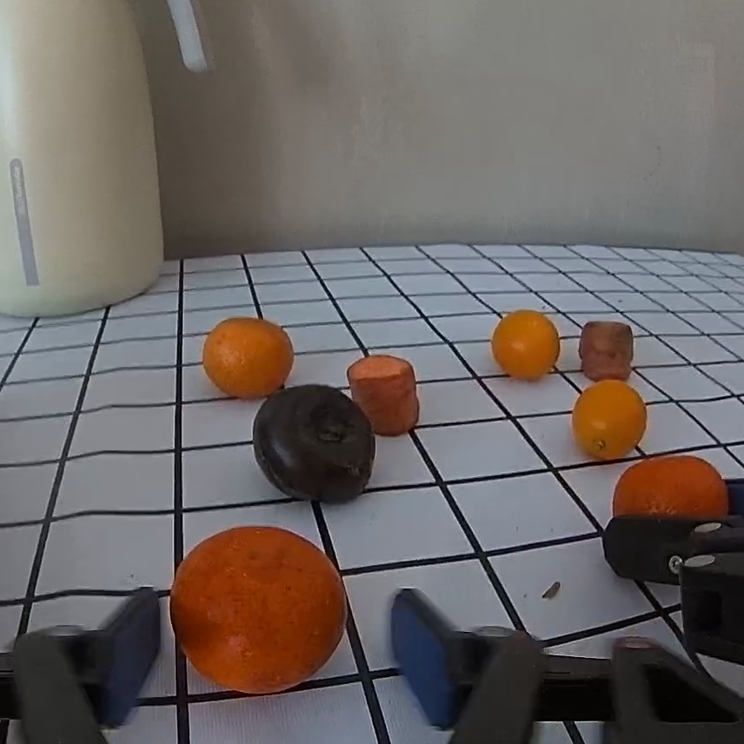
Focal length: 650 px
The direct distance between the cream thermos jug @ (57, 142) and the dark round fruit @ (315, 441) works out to 26.0 cm.
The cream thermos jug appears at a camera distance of 34.0 cm.
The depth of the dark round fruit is 21.2 cm.
